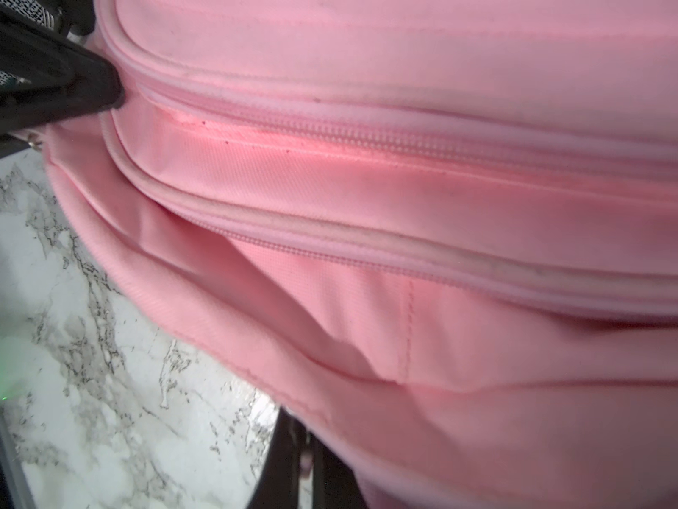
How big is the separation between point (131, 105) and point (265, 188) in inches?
2.60

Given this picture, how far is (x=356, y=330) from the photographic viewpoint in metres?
0.090

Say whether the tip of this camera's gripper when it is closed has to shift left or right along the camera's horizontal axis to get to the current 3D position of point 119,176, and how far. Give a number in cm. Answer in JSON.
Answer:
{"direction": "left", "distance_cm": 7.2}

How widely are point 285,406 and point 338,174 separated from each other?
0.213 feet

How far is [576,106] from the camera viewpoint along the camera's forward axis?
7.3cm

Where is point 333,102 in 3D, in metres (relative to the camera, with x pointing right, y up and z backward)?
(-0.002, 0.039, -0.077)

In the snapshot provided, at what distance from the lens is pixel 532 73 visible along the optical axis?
76mm

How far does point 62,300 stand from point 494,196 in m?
0.246

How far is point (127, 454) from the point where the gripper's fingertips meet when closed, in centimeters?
11.7

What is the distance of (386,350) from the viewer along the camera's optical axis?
8.9 centimetres

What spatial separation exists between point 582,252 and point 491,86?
0.044 m

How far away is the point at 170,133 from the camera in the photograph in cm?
9.7

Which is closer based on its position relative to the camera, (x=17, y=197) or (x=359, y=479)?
(x=359, y=479)

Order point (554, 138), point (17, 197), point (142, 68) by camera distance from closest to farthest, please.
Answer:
1. point (554, 138)
2. point (142, 68)
3. point (17, 197)

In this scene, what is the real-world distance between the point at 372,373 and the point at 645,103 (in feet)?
0.297

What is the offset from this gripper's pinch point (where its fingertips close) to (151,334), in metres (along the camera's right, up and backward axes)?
(-0.096, 0.007, -0.055)

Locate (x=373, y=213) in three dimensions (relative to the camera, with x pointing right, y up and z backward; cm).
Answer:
(0.9, 1.1, -8.0)

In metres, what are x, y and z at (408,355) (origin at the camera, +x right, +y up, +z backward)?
(0.020, -0.028, -0.089)

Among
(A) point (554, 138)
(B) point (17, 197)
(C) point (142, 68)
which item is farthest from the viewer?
(B) point (17, 197)

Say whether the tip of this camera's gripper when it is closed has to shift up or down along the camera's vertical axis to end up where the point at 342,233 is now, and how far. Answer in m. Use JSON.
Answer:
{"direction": "up", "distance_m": 0.054}

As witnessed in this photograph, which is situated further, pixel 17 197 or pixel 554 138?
pixel 17 197

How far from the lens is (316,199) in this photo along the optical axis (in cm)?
8.2

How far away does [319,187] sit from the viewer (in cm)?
8.2

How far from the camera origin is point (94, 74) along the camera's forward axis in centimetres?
8.6

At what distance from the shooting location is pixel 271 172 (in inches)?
3.36

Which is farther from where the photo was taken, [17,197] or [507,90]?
[17,197]
